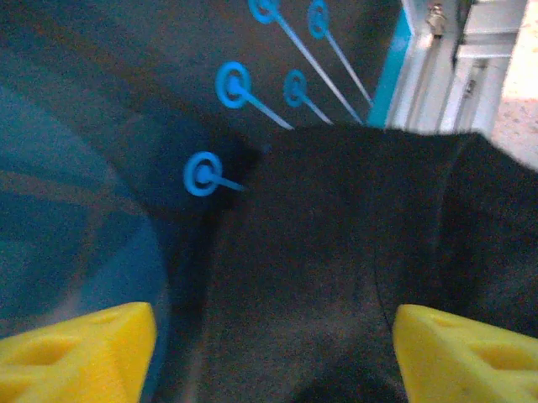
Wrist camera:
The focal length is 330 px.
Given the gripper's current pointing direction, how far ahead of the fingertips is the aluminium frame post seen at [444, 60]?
approx. 0.192 m
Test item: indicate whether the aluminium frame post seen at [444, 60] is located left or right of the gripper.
right
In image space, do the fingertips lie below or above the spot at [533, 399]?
above
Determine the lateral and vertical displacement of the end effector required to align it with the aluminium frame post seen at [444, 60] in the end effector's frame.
right 0.123 m and up 0.057 m
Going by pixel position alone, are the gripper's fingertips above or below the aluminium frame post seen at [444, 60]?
below
